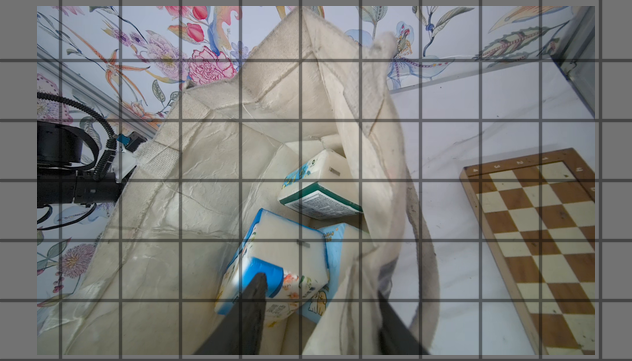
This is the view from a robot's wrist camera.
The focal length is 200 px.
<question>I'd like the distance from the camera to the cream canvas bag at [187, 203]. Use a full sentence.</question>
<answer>The distance from the camera to the cream canvas bag at [187, 203] is 25.3 centimeters.</answer>
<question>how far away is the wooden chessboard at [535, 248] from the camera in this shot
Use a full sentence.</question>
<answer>The camera sees the wooden chessboard at [535, 248] at a depth of 22.6 centimeters.</answer>
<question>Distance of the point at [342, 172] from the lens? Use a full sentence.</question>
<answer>In camera coordinates, the point at [342, 172] has a depth of 23.9 centimeters.</answer>
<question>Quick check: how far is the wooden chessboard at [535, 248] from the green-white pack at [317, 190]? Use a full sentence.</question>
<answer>From the wooden chessboard at [535, 248] to the green-white pack at [317, 190] it is 26.0 centimeters.</answer>
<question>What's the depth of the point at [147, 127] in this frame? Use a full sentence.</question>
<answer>Relative to the camera, the point at [147, 127] sits at a depth of 76.5 centimeters.</answer>
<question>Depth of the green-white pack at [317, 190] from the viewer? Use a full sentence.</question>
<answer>The distance from the camera to the green-white pack at [317, 190] is 23.5 centimeters.</answer>
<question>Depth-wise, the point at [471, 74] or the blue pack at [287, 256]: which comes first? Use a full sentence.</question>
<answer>For the point at [471, 74] versus the blue pack at [287, 256], closer to the camera is the blue pack at [287, 256].</answer>
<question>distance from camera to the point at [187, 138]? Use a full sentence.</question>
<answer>The distance between the lens and the point at [187, 138] is 21.4 centimeters.</answer>
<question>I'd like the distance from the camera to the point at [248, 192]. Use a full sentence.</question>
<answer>The camera is separated from the point at [248, 192] by 30.6 centimeters.</answer>
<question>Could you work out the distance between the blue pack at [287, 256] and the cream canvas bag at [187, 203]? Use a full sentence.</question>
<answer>The real-world distance between the blue pack at [287, 256] and the cream canvas bag at [187, 203] is approximately 15.3 centimeters.</answer>
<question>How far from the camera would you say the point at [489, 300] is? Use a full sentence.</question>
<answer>The range from the camera to the point at [489, 300] is 24.2 centimeters.</answer>
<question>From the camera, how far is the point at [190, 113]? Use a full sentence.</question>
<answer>The estimated depth of the point at [190, 113] from the camera is 20.2 centimeters.</answer>
